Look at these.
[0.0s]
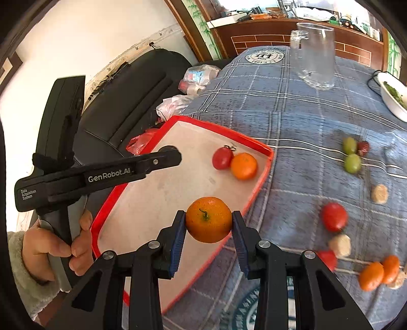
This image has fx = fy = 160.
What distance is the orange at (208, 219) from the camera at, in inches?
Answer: 4.0 in
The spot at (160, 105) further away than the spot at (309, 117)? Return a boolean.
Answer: true
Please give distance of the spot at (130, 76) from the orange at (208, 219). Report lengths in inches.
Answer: 41.5 in
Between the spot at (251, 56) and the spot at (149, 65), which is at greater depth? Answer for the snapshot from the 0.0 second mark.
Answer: the spot at (149, 65)
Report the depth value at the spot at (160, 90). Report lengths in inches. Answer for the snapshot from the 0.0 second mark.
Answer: 35.0 in
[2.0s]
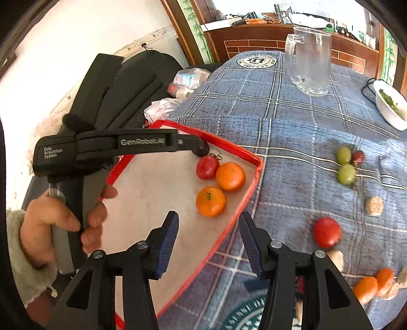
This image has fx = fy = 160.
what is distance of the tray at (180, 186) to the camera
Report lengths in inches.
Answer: 8.6 in
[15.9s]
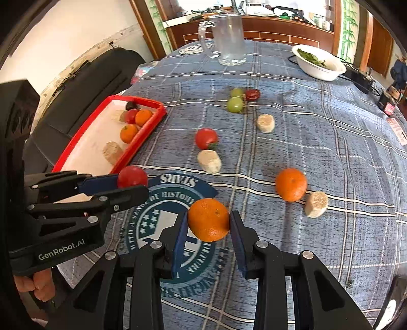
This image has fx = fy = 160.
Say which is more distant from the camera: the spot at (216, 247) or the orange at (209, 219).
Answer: the spot at (216, 247)
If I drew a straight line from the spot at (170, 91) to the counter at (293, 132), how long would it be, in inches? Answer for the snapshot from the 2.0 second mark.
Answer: 34.8 in
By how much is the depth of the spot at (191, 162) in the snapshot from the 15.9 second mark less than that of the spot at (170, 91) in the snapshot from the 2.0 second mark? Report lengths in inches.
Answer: 25.8 in
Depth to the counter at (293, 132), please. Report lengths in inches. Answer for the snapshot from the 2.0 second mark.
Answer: 8.1 in
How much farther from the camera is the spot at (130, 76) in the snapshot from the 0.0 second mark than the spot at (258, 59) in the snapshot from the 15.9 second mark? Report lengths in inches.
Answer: 16.8 in
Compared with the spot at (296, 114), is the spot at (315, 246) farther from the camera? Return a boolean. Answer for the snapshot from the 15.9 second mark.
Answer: false
